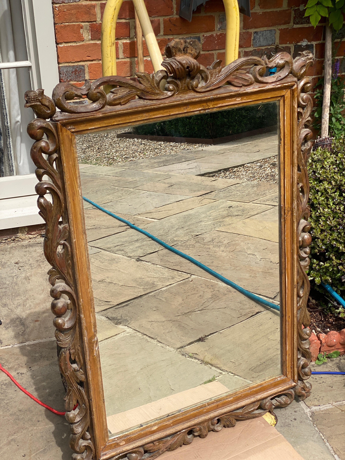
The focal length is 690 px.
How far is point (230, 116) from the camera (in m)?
1.654
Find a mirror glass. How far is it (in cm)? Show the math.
Position in the image: (162, 286)
Edges: (169, 415), (196, 116)
Size in pixels = √((196 − 169)² + (415 − 116)²) = 300 px
Physical size ≈ 73.7 cm
Depth = focal length × physical size / size in pixels = 690 × 73.7 / 300 = 169.5 cm
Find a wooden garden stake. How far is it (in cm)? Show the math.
Position in the image: (326, 81)
Edges: (324, 136), (327, 20)
Size in pixels = √((327 − 324)² + (136 − 20)²) = 116 px
Physical size ≈ 54.3 cm
Depth = focal length × physical size / size in pixels = 690 × 54.3 / 116 = 323.0 cm
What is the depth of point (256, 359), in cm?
182.6
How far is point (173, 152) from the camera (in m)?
1.654
